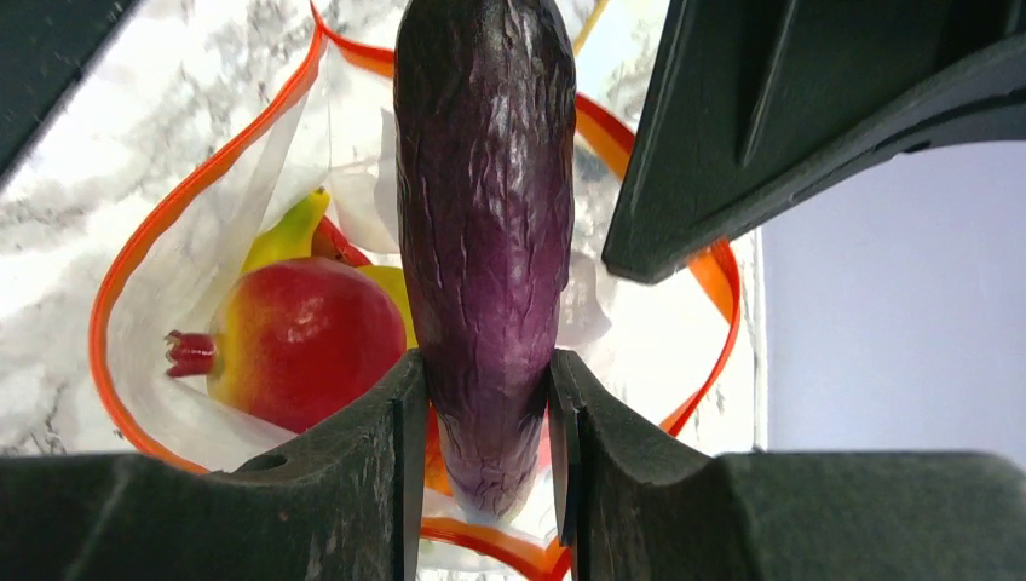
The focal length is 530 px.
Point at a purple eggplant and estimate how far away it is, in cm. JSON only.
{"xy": [484, 182], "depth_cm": 10.0}
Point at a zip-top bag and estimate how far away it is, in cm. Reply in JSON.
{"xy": [151, 300], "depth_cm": 27.7}
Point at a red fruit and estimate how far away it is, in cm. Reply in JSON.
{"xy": [309, 339], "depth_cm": 17.8}
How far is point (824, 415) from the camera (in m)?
0.63
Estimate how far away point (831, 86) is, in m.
0.11
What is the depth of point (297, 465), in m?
0.07
